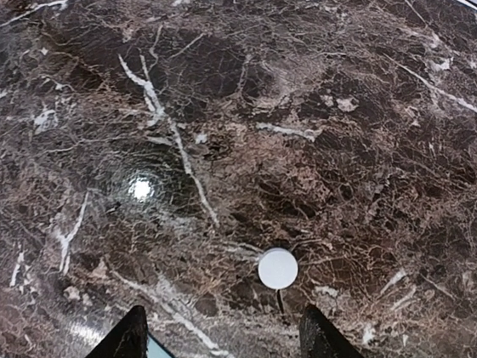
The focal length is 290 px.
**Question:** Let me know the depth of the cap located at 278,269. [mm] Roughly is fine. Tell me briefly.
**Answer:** I'd say 162mm.

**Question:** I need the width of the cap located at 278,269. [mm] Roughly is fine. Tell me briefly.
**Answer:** 23mm wide.

